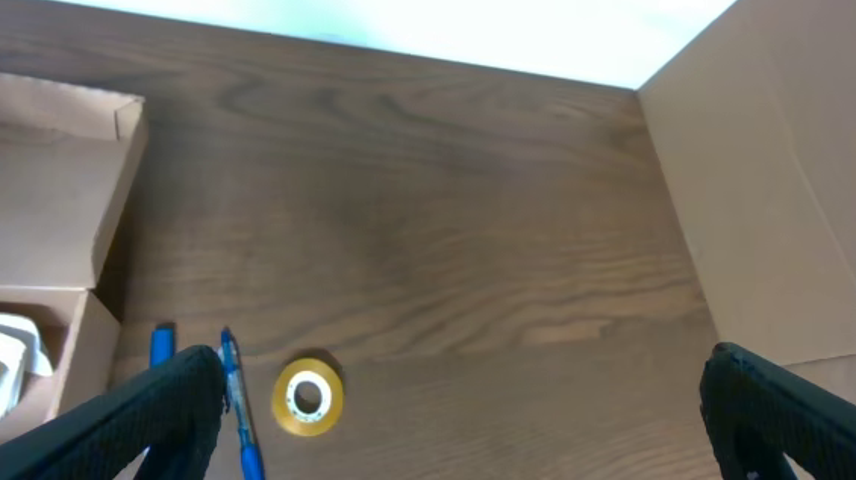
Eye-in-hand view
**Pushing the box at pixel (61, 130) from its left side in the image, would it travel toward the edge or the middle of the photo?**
the middle

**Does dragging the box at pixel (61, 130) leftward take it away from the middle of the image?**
yes

